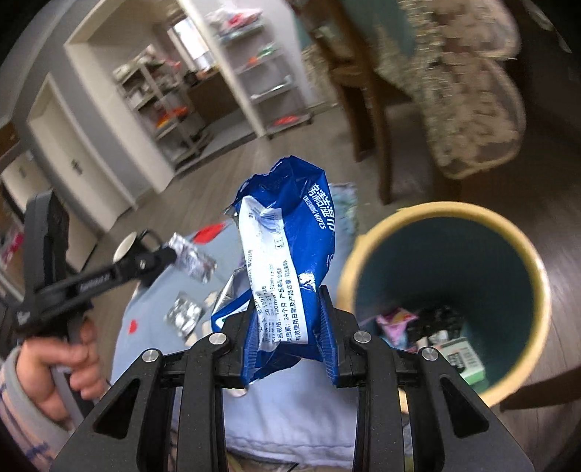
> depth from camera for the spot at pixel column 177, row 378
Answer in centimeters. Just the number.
6.3
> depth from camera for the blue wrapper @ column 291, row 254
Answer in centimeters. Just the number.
11.5
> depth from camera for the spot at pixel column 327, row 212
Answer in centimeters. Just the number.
12.6
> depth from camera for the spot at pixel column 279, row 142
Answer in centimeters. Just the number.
140.1
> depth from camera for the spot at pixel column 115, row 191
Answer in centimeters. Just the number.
210.8
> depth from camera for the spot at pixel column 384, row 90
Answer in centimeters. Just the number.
40.9
